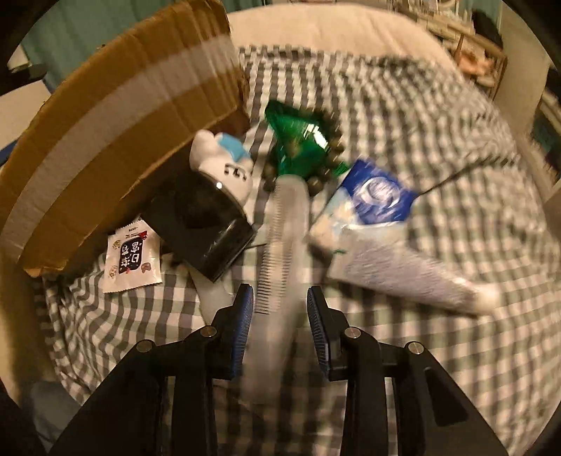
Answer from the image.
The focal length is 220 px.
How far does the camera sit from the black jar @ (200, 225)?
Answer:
about 12.3 centimeters
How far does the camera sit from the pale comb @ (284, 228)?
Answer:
about 14.4 centimeters
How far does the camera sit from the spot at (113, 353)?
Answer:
about 12.8 centimeters
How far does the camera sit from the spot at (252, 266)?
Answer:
about 14.7 centimeters
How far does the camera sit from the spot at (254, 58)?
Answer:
about 23.8 centimeters
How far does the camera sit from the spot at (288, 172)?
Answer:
about 15.7 centimeters
